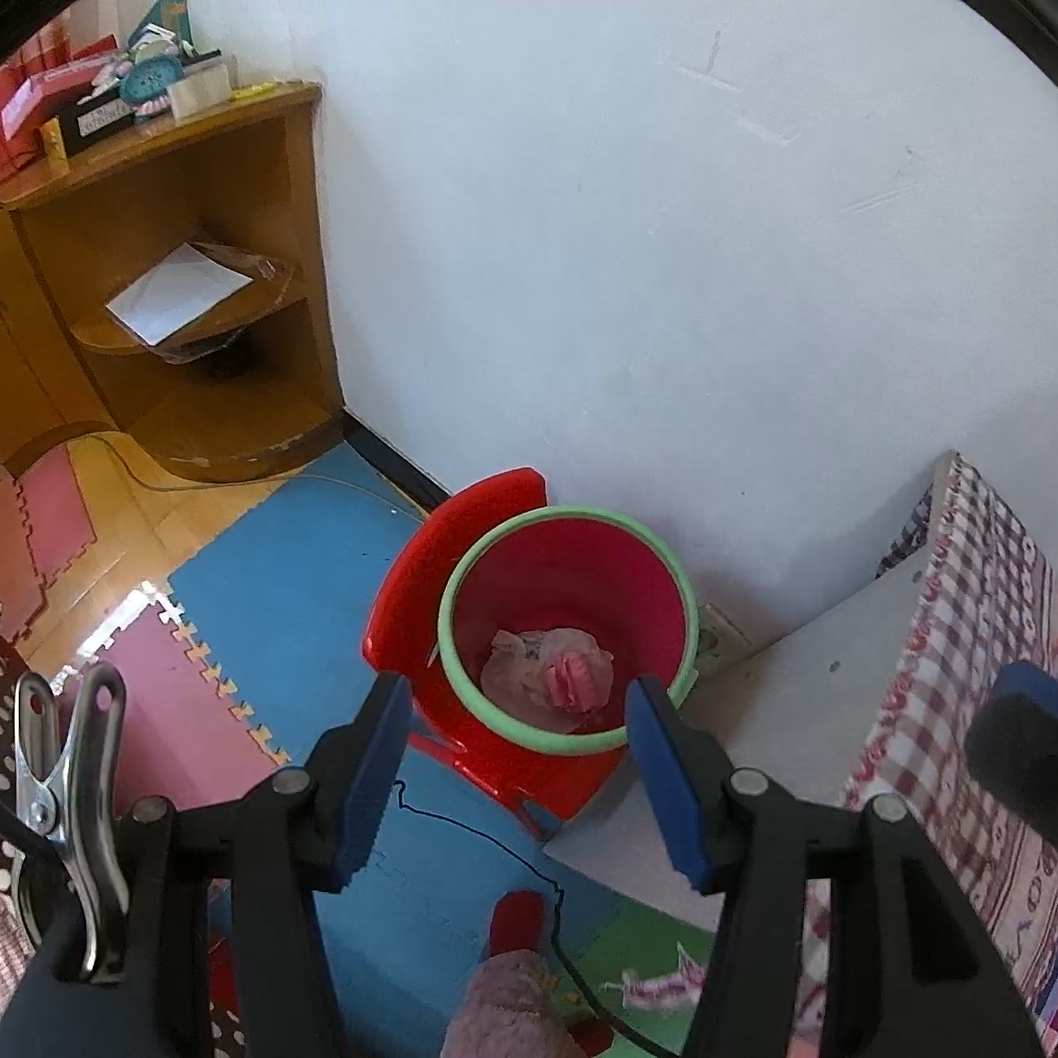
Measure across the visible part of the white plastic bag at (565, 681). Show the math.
Physical size ~ 16.4 cm
Edge pixels: (490, 657), (609, 695)
Size in the image = sqrt((609 - 490)**2 + (695 - 657)**2) = 125 px
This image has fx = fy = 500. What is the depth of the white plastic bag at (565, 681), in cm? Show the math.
Depth = focal length * physical size / size in the image = 500 * 16.4 / 125 = 65.6 cm
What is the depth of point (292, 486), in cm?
101.8
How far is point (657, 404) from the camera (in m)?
0.477
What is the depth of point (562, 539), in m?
0.536
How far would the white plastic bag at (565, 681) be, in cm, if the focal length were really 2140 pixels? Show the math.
Depth = focal length * physical size / size in the image = 2140 * 16.4 / 125 = 280.8 cm
